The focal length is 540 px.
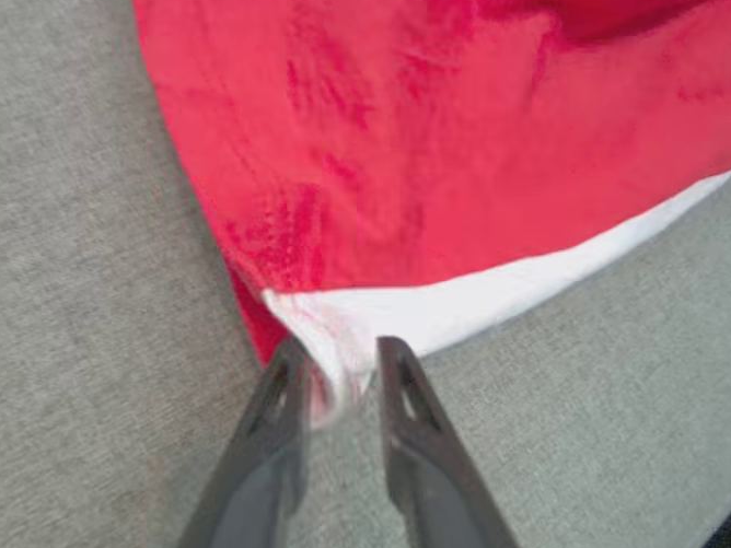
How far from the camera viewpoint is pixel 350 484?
13.7 centimetres

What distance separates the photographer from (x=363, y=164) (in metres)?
0.157

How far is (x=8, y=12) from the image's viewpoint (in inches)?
5.94

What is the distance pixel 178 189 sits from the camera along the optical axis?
147mm

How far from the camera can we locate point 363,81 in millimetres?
164

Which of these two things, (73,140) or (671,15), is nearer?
(73,140)

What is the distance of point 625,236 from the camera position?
183 mm

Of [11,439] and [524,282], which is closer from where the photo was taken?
[11,439]

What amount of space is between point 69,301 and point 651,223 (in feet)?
0.603

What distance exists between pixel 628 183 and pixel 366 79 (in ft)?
0.319

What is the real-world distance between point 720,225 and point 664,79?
6.8 centimetres

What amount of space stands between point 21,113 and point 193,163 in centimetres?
4.8

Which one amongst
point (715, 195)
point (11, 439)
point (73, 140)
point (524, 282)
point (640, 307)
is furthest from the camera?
point (715, 195)

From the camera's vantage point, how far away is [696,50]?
0.211 metres

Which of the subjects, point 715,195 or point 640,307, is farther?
point 715,195

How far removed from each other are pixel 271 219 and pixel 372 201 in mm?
31

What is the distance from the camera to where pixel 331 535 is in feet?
0.431

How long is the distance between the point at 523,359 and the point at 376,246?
61 millimetres

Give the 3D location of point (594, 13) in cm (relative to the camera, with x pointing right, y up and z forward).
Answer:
(7.9, 9.0, 19.1)

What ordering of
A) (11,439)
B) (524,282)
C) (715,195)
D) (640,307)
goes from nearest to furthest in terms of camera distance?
1. (11,439)
2. (524,282)
3. (640,307)
4. (715,195)

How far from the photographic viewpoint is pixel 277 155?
14.9cm

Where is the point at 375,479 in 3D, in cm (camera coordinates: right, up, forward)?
(0.3, -5.5, 14.0)

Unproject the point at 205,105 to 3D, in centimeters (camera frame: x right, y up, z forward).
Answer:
(-4.3, 4.5, 14.7)
